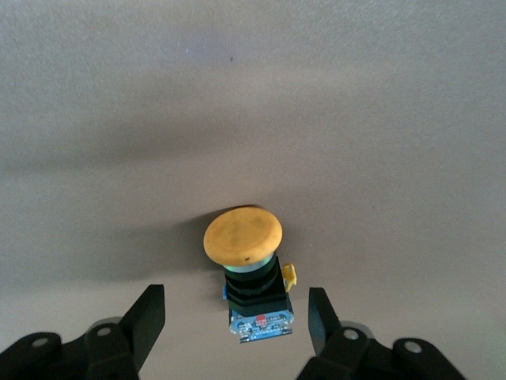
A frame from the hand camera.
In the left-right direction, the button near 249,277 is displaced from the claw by 0.7 cm right.
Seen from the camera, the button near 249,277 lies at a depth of 14.9 cm.
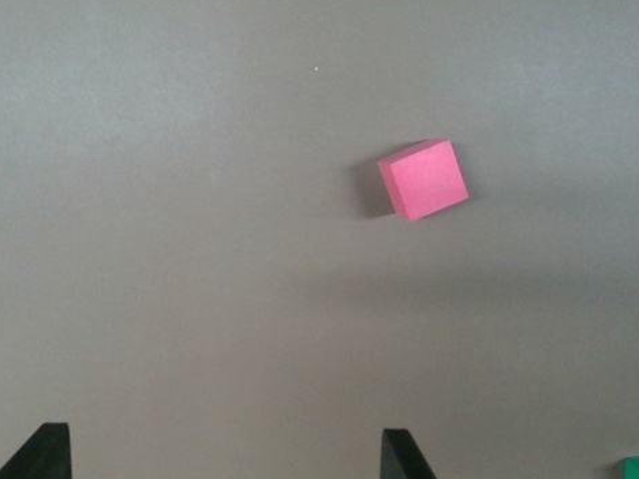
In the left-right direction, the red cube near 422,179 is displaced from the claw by 16.2 cm right.
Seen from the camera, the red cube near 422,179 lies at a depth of 49.3 cm.
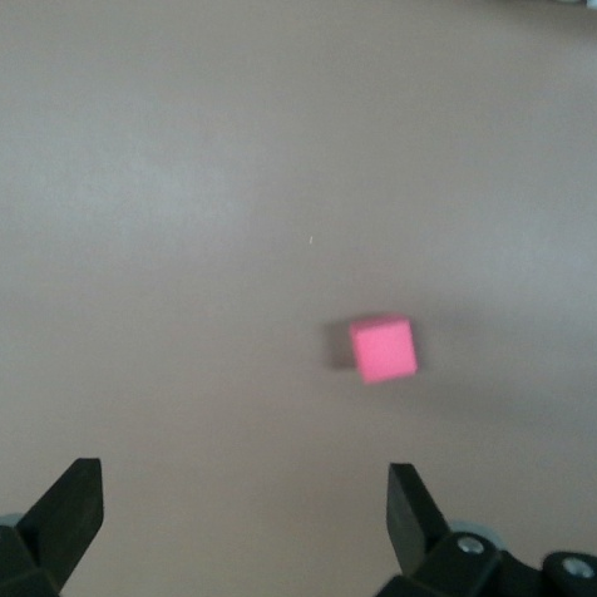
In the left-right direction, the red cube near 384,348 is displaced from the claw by 13.0 cm right.
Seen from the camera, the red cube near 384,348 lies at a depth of 53.9 cm.
